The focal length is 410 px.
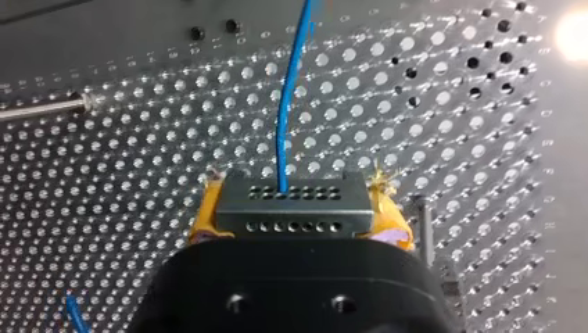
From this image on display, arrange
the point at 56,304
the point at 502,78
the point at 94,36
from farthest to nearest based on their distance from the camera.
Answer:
1. the point at 56,304
2. the point at 94,36
3. the point at 502,78

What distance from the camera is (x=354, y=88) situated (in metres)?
0.306

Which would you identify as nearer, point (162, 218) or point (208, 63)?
point (208, 63)

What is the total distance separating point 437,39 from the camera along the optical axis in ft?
0.923

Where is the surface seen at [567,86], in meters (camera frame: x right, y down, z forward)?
(0.178, -0.054, 0.269)

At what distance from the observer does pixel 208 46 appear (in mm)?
326

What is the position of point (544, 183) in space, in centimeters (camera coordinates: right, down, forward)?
(17.4, 0.9, 29.0)

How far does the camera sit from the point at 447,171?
12.00 inches

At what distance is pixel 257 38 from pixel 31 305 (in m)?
0.396

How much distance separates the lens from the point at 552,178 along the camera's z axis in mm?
287

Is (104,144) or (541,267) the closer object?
(541,267)

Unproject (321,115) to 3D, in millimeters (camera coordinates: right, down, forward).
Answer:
(21, -42, 317)

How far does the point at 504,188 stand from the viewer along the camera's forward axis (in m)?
0.298

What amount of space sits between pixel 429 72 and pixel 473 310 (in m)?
0.188

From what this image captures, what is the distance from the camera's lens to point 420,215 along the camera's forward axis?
0.317m

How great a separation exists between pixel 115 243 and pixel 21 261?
0.428 feet

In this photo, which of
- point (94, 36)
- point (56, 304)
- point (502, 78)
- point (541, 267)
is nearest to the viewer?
point (502, 78)

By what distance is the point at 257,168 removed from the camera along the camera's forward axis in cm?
34.4

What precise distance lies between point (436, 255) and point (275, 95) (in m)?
0.177

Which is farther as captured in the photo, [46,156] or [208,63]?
[46,156]

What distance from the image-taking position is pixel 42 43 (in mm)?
365

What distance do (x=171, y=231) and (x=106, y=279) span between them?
10.3 centimetres

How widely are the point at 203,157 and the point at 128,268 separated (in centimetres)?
14.9
